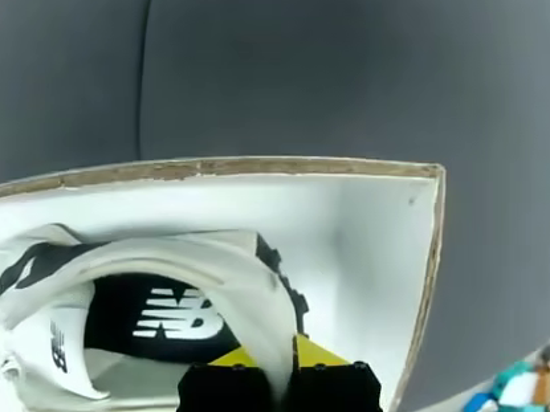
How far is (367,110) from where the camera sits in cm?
18.3

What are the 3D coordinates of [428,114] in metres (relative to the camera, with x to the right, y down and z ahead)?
(0.119, -0.074, 0.188)

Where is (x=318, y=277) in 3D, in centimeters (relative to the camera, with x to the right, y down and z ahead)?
(3.1, 5.0, 19.1)

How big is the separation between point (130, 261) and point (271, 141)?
113mm

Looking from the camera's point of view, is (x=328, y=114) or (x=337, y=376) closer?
(x=337, y=376)

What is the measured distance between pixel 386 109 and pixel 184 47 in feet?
0.486

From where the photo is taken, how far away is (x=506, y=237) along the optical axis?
21.8 centimetres

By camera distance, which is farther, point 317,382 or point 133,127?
point 133,127

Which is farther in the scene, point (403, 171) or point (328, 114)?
point (328, 114)

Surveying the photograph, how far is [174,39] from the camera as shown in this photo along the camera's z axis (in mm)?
161

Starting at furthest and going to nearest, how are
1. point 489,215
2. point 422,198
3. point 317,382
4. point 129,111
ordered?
point 489,215, point 129,111, point 422,198, point 317,382

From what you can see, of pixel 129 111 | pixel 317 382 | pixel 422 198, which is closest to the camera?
pixel 317 382

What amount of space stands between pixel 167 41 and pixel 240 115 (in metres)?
0.078

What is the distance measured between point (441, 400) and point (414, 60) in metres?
0.393

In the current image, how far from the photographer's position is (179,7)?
0.514ft

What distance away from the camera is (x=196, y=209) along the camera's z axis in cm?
17.5

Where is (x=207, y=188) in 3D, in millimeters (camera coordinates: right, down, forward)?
(-43, -11, 174)

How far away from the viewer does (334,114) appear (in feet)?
0.596

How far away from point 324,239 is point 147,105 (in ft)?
0.496

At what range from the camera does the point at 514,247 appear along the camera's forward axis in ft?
0.730

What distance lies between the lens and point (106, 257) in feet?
0.379

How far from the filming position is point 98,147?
0.548 feet

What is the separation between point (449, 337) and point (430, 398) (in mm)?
101
